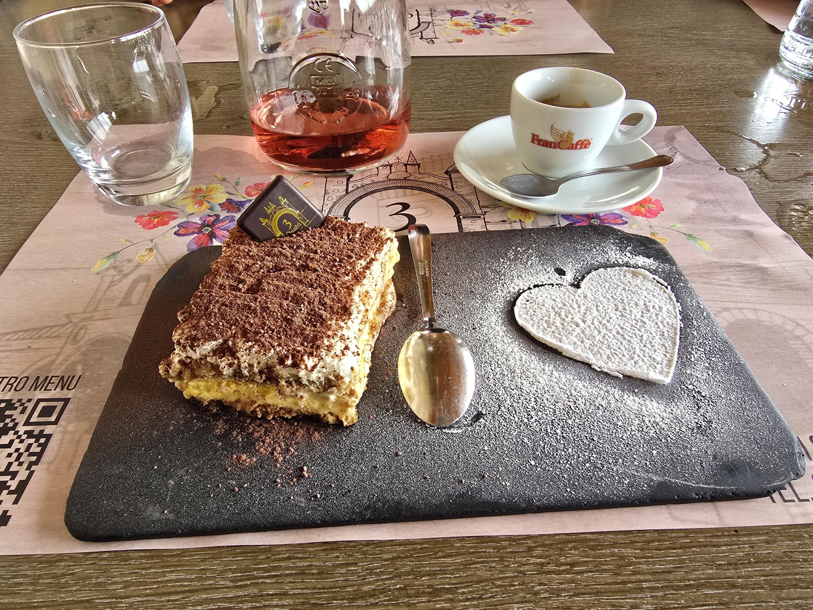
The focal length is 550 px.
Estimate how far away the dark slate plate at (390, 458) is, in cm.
21.3
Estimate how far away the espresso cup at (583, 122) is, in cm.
32.9
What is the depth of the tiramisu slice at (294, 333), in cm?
22.9
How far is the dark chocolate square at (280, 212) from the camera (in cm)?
27.2
